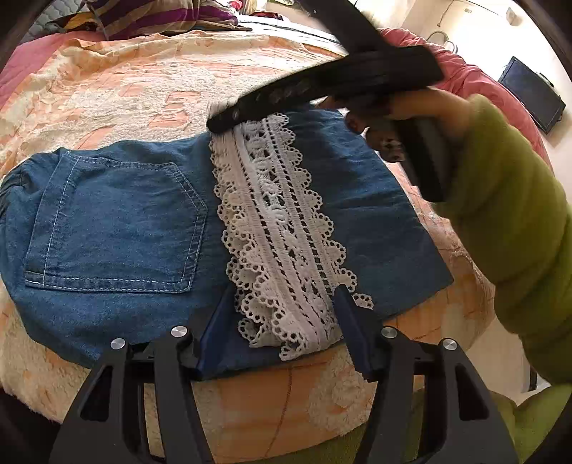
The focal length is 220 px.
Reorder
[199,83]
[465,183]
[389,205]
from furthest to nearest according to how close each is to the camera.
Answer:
[199,83] > [389,205] > [465,183]

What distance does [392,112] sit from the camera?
0.103 metres

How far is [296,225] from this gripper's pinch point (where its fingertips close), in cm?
4.2

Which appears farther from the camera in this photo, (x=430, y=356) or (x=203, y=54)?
(x=203, y=54)

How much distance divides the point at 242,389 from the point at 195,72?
41.8cm

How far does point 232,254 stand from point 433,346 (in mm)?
112

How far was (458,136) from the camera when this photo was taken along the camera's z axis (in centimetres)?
10.2

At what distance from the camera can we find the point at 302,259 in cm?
12.4

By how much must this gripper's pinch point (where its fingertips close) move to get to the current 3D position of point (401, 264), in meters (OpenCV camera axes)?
(0.089, -0.013, 0.016)

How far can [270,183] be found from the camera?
5.58 inches

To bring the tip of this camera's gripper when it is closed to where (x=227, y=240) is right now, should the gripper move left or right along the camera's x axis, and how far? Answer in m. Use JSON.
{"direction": "left", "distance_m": 0.032}

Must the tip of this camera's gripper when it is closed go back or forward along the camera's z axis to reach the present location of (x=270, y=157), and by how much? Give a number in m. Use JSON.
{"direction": "forward", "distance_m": 0.021}

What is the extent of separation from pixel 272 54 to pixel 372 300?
0.557 meters

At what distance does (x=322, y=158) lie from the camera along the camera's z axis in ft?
0.557

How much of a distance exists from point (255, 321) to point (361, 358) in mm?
55

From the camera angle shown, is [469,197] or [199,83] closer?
[469,197]

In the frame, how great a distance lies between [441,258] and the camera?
0.157 metres

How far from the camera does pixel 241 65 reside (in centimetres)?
31.8

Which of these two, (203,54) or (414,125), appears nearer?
(414,125)

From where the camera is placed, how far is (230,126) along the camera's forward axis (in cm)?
14.9

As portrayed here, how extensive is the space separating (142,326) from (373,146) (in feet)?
0.586

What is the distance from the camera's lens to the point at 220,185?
14.0 centimetres

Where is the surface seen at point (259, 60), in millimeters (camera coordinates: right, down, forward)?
(-52, -372, 355)

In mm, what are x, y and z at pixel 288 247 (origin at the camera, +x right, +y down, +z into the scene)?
(3, 7, 125)

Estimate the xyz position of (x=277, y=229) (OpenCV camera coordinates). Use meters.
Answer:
(-0.004, -0.003, 0.127)

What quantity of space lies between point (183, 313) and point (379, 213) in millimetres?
153

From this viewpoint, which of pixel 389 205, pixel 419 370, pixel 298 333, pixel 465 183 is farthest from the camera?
pixel 389 205
